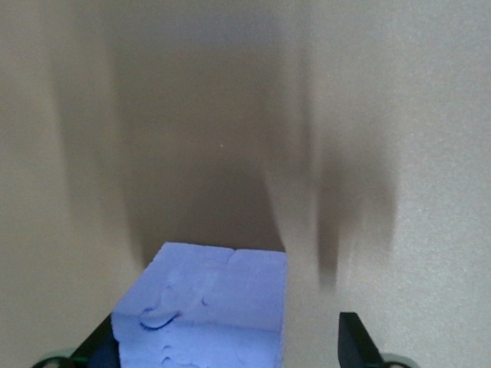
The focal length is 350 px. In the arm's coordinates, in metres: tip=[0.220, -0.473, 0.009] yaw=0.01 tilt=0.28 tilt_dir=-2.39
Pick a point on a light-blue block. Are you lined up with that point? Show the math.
Light-blue block: pixel (198, 324)
Spot straight below the gripper: (236, 329)
Error right in the image ≈ -0.002 m
Error up in the image ≈ 0.031 m
Image right, in the arm's axes = (cos(yaw), sin(yaw)) = (cos(0.01), sin(0.01)) = (1.000, 0.010)
Image up, in the arm's axes = (-sin(yaw), cos(yaw)) = (-0.010, 1.000)
Move = error right · image right + error up · image up = -0.002 · (1.000, 0.010) + 0.031 · (-0.010, 1.000) = (-0.002, 0.031) m
Target = tip + move = (0.220, -0.473) + (-0.002, 0.031) = (0.218, -0.442) m
Length of the move = √((-0.002)² + 0.031²) = 0.031 m
Lined up (within 0.02 m)? 0.031 ≥ 0.02, so no
